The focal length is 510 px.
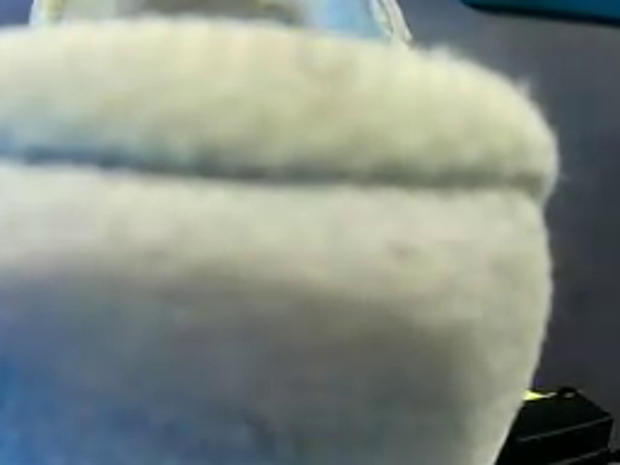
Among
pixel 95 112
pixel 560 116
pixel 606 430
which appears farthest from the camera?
pixel 560 116

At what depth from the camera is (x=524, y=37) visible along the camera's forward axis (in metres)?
0.309

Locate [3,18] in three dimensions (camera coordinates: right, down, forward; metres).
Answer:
(-0.237, -0.166, 0.318)

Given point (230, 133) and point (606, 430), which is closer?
point (230, 133)

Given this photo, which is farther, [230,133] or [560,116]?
[560,116]

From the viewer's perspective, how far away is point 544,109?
0.245 m

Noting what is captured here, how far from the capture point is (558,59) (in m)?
0.290

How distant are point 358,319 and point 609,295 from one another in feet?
0.526

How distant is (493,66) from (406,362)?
0.893 feet

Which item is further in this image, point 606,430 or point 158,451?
point 606,430

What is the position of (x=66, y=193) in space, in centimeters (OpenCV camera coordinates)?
(-2.0, -0.3, 3.9)

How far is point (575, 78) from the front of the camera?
0.273 m

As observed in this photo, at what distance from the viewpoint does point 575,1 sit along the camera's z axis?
0.338m

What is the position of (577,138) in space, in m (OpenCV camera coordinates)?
(0.137, -0.044, 0.230)

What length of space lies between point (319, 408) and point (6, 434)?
0.103 feet

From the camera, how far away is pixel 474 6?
343 millimetres

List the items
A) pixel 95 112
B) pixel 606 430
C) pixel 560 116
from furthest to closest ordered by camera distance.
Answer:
pixel 560 116 > pixel 606 430 > pixel 95 112

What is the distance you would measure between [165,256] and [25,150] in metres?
0.016

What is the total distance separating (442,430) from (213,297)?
2.8 cm

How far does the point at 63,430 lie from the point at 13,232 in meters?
0.020

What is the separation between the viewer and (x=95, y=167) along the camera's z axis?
40 millimetres

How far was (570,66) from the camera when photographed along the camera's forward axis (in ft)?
0.935

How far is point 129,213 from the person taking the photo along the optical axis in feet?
0.131
